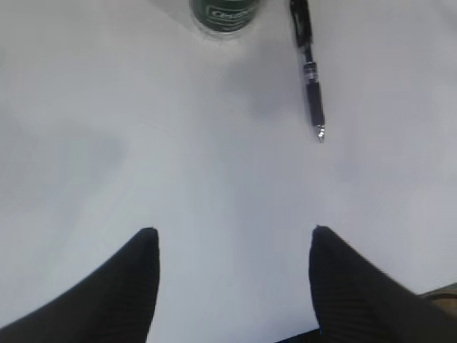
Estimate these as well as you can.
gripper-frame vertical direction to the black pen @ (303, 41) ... up
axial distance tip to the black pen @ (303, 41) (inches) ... 9.2
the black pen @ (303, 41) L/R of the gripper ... right
